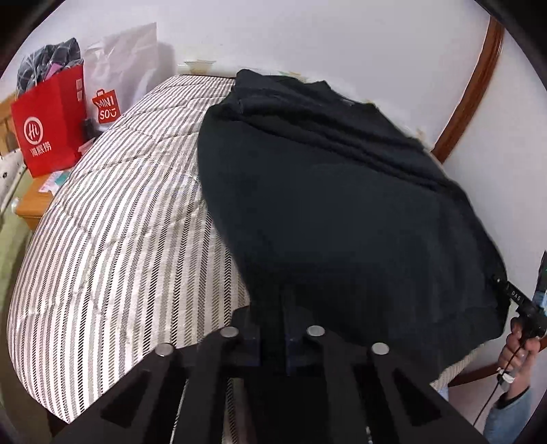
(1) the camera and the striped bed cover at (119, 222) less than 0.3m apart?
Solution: yep
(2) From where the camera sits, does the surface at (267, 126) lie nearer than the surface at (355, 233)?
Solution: nope
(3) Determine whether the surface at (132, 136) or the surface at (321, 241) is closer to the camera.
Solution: the surface at (321, 241)
